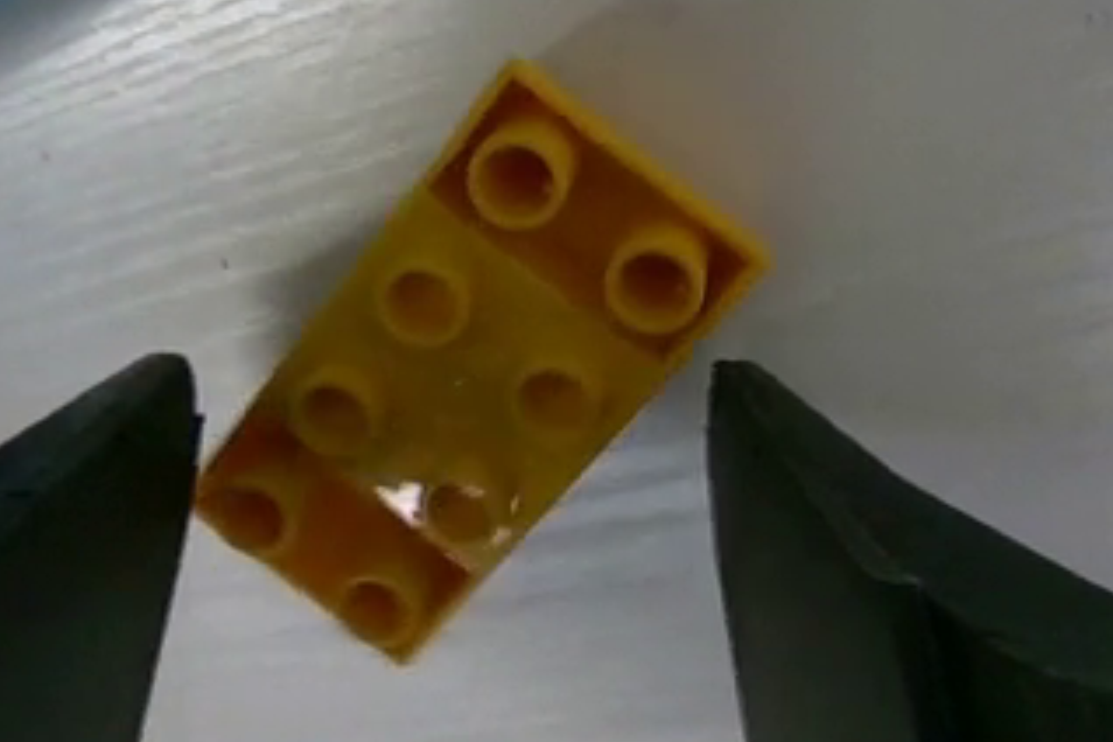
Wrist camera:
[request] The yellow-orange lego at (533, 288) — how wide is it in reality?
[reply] approximately 3.0 cm
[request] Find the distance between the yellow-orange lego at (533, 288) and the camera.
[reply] approximately 13.2 cm
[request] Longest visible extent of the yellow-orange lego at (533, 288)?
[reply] approximately 5.7 cm
